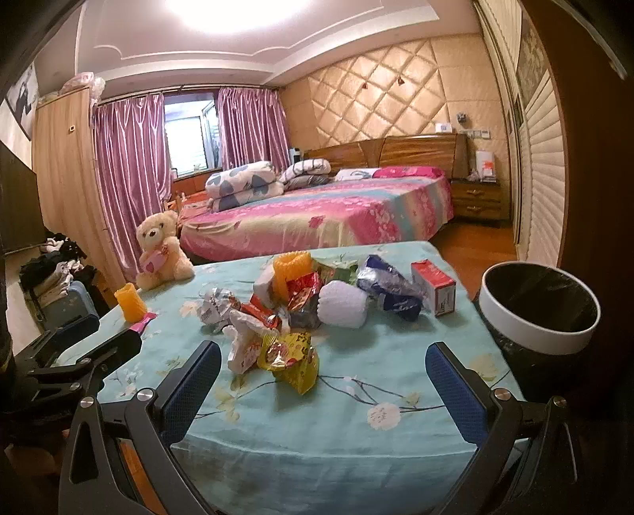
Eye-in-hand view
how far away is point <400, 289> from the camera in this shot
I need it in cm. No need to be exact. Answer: 29 cm.
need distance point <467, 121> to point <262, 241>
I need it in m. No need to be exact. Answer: 2.36 m.
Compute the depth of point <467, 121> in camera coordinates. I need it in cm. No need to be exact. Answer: 184 cm.
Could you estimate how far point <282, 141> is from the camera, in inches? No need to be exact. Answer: 127 in.
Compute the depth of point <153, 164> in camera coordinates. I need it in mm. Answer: 2065 mm.
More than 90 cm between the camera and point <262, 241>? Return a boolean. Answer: True
